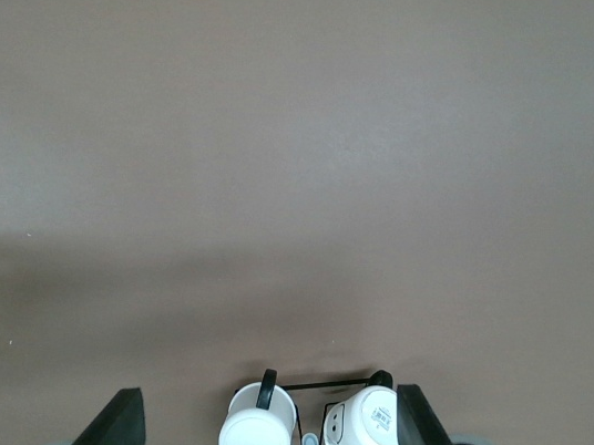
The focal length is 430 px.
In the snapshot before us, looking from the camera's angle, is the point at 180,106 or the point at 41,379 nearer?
the point at 180,106

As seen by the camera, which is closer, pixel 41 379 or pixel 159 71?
pixel 159 71

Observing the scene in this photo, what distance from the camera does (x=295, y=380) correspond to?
2.131 feet

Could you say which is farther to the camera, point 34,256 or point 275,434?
point 34,256

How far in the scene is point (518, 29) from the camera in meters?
0.593

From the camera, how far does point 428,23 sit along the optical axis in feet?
1.951

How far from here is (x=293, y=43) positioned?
60.2 centimetres

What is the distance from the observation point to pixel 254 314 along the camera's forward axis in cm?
64.1

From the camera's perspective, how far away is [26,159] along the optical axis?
62.6cm

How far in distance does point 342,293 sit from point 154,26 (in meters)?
0.465

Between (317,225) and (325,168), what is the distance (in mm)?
82

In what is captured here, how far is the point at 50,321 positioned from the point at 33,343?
4.6cm

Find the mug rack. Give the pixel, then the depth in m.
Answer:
(308, 440), 0.554 m

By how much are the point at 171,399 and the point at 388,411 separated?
342 mm

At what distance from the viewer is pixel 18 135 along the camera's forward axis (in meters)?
0.623

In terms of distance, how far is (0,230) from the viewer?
63.7cm

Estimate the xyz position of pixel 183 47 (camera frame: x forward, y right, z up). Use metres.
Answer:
(0.606, -0.158, 0.245)

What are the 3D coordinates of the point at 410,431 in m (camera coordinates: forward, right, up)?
(0.127, 0.035, -0.064)
